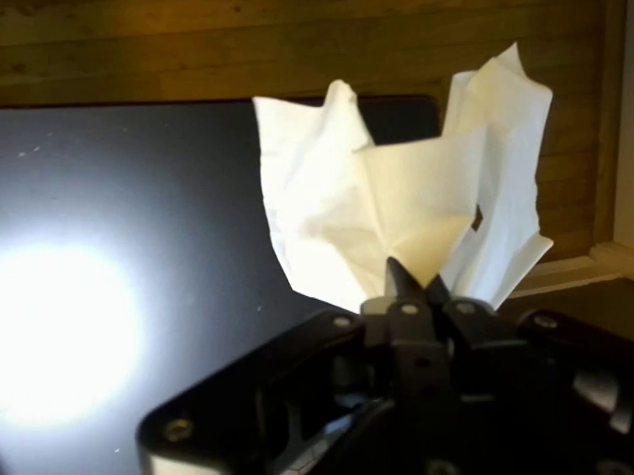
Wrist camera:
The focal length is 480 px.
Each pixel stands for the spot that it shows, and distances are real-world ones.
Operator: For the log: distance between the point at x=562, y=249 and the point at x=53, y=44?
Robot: 1.18 m
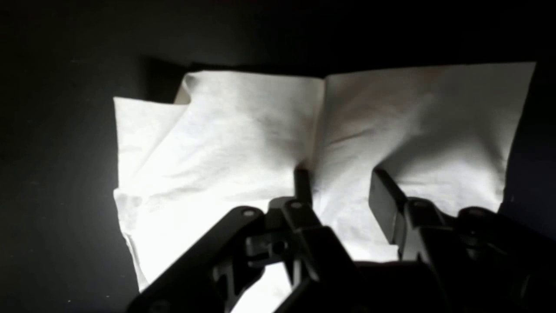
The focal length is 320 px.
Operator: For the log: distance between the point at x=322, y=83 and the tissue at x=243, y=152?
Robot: 0.05 m
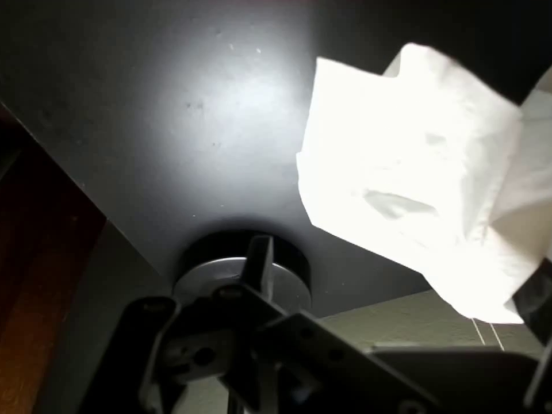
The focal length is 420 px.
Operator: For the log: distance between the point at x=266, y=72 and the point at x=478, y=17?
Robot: 0.13 m
